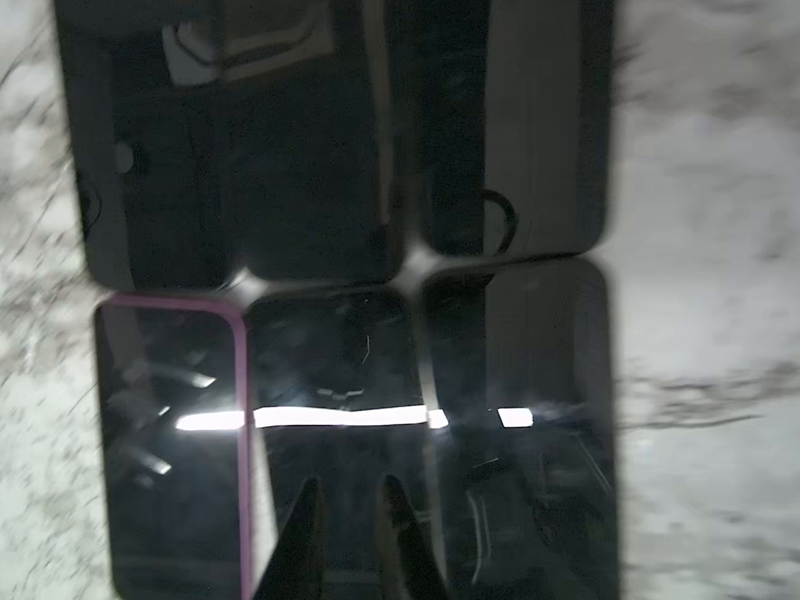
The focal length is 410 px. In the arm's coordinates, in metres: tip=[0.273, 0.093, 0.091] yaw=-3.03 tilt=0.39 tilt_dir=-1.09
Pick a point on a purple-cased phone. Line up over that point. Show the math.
Purple-cased phone: at (170, 451)
Going straight down, the gripper lands at: (369, 381)
Error right in the picture ≈ -0.095 m
Error up in the picture ≈ -0.040 m
Picture right, in the arm's axes = (cos(yaw), sin(yaw)) = (cos(-3.03), sin(-3.03)) = (-0.994, -0.111)
Picture up, in the arm's axes = (-sin(yaw), cos(yaw)) = (0.111, -0.994)
Move = error right × picture right + error up × picture up = -0.095 × (-0.994, -0.111) + (-0.040) × (0.111, -0.994) = (0.090, 0.050) m
Goal = tip + move = (0.273, 0.093) + (0.090, 0.050) = (0.363, 0.143) m
Distance to move = √(0.090² + 0.050²) = 0.103 m
Already lined up (within 0.02 m)? 0.103 ≥ 0.02, so no
